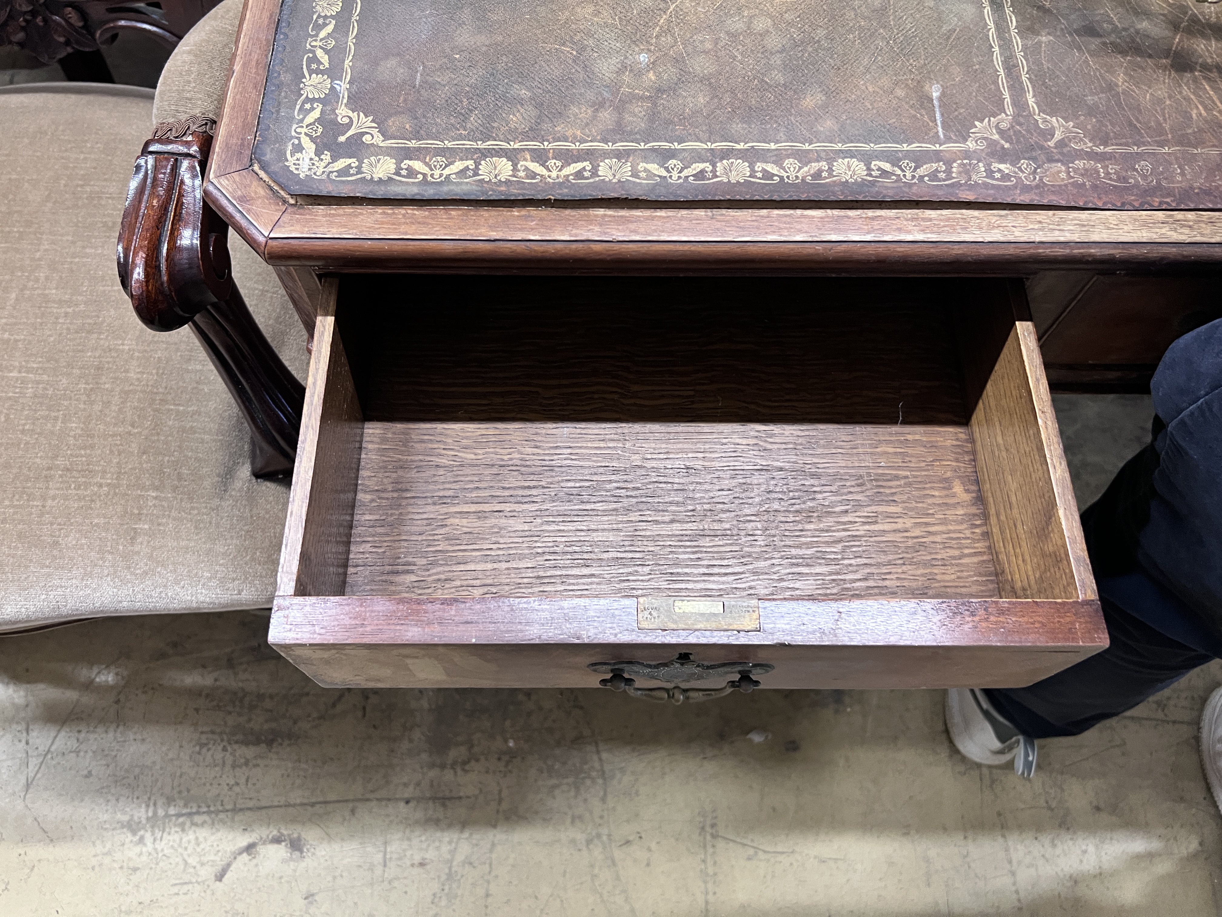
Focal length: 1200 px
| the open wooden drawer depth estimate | 24.4in. |
